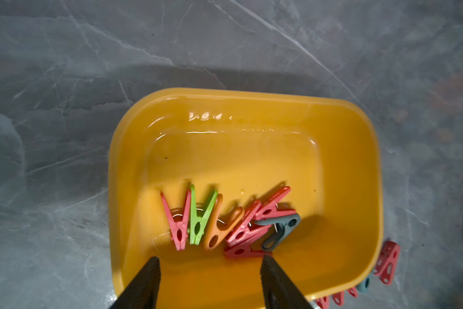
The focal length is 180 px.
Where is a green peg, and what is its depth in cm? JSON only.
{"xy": [198, 221], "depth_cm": 18.3}
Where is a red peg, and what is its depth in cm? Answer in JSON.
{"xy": [268, 211], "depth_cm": 20.5}
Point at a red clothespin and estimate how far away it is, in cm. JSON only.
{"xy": [388, 257], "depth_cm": 25.8}
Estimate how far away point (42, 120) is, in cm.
16.3
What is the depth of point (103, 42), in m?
0.18
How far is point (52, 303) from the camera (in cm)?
16.0
